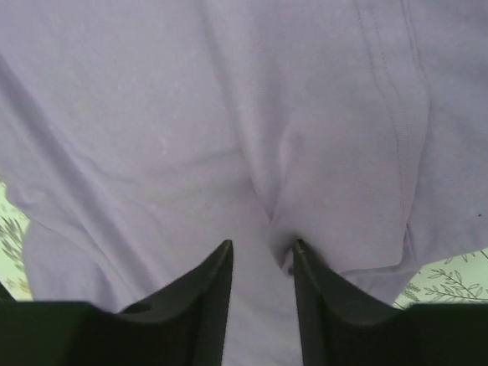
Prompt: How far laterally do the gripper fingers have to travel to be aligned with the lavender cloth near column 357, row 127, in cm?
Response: 5.1 to the right

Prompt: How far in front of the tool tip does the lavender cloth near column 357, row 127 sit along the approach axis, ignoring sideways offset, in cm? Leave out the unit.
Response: 6.4

